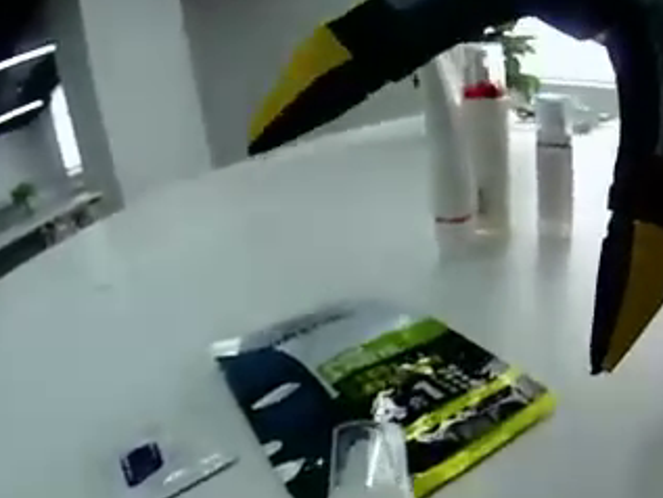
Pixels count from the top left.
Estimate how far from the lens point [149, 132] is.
Close to 2.610 m.
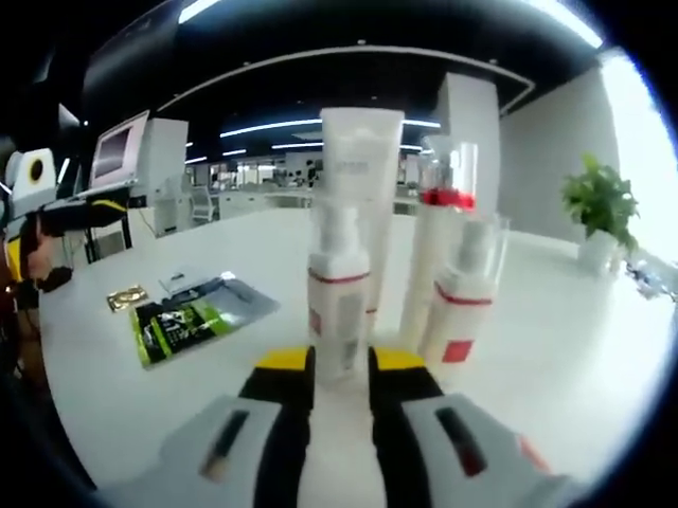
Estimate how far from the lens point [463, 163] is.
Close to 0.121 m.
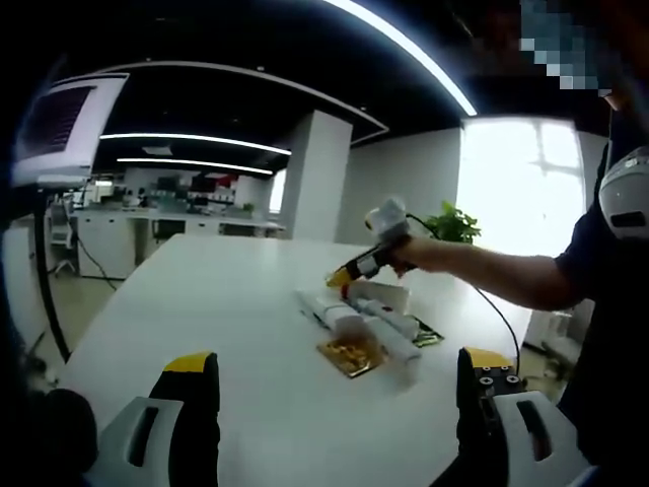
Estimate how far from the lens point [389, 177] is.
Close to 3.293 m.
